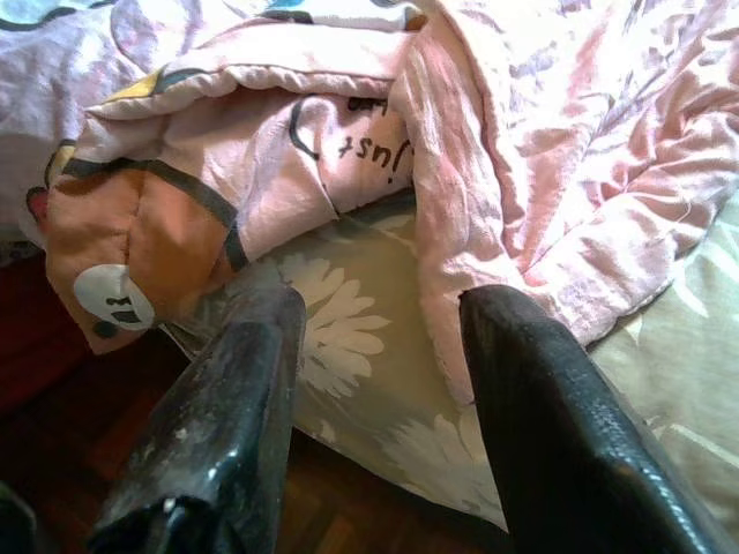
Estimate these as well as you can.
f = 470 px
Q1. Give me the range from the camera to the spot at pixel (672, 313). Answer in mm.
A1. 232 mm

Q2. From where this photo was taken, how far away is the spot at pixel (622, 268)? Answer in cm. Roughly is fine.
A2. 23 cm

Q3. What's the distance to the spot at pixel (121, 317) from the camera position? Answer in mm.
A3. 271 mm

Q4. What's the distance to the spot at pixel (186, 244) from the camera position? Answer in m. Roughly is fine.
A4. 0.24 m

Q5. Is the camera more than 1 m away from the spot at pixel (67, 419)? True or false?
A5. False

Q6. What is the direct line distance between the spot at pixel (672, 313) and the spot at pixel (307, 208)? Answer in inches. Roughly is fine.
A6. 8 in

